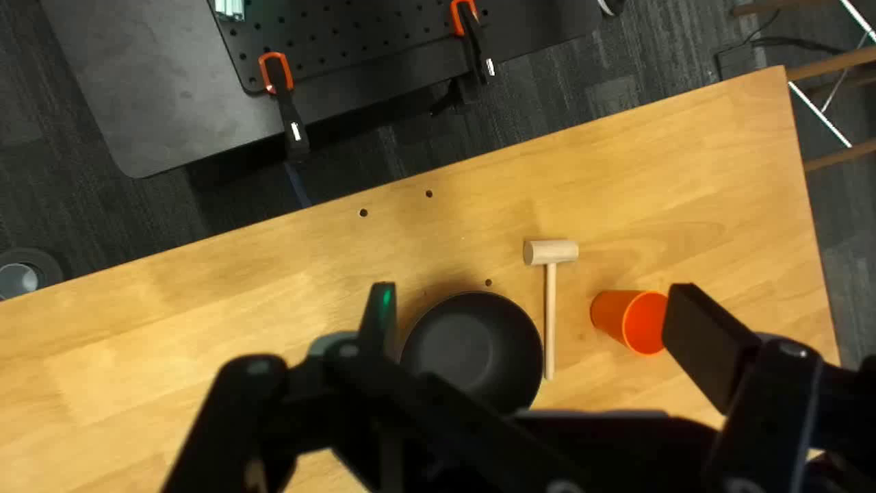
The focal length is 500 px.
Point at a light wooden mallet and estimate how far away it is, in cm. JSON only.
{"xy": [549, 252], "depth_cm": 61.9}
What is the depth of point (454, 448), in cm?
7.9
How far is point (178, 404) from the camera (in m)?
0.535
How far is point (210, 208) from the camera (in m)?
1.291
